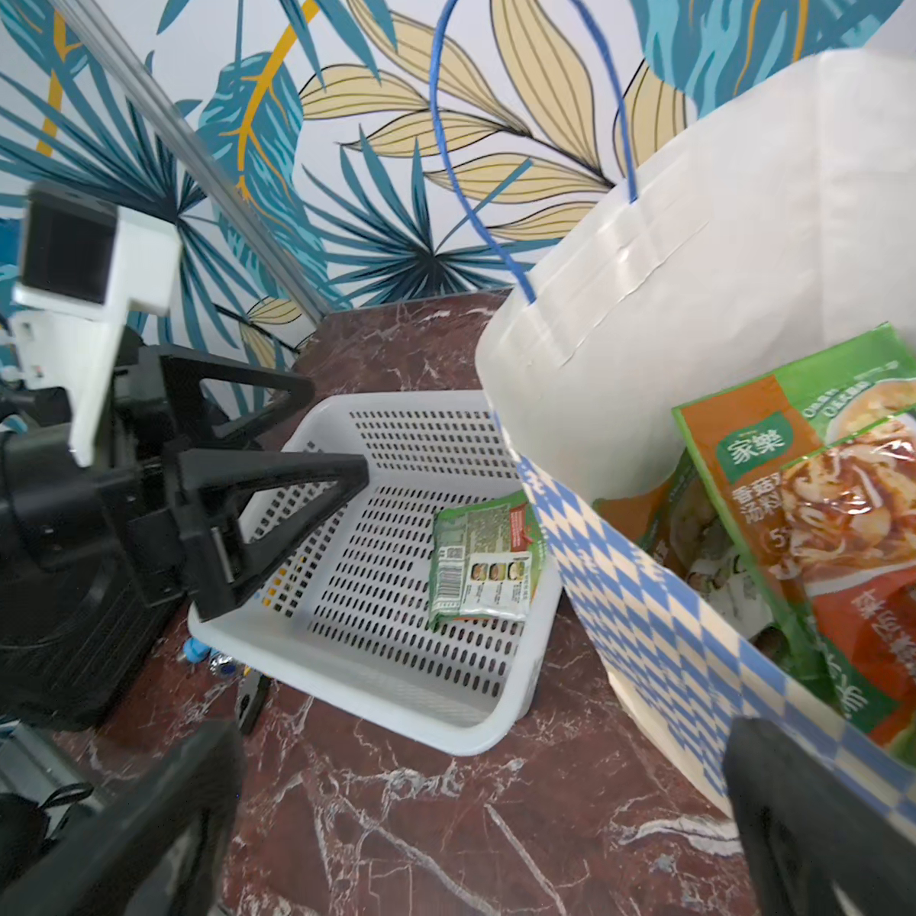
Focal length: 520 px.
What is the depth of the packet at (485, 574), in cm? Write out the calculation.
Physical size ≈ 11.2 cm
Edges: (479, 504), (490, 618)
Size in the image = √((490 - 479)² + (618 - 504)²) = 115 px
Distance from the camera = focal length × physical size / size in the image = 520 × 11.2 / 115 = 50.6 cm
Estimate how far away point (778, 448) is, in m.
0.295
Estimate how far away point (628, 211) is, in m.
0.262
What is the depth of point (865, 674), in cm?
22.3
